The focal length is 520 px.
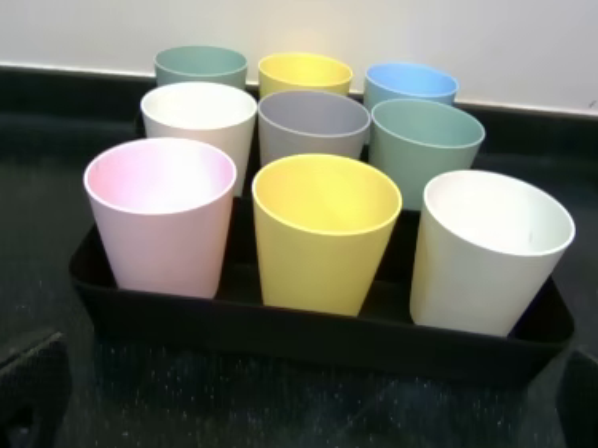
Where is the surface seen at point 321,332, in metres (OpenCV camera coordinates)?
(0.011, 0.054, 0.259)

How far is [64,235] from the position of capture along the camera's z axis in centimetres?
34.7

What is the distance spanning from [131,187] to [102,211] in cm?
4.4

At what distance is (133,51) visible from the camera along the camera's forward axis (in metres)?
0.464

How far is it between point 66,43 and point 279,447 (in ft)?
1.320

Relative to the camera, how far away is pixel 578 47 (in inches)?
17.90

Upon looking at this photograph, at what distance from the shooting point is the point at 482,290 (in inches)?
9.54

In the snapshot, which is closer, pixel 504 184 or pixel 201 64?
pixel 504 184

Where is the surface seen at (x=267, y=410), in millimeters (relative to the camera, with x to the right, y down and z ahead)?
(-15, 89, 248)

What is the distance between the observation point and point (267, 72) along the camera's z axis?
1.417ft

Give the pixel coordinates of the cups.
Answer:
(327, 227)

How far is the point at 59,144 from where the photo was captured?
451 mm

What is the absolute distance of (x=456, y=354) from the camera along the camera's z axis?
10.08 inches

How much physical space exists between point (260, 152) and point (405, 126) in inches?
4.12

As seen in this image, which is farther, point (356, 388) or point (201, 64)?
point (201, 64)

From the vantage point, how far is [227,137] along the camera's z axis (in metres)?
0.331

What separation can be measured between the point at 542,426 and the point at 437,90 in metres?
0.258
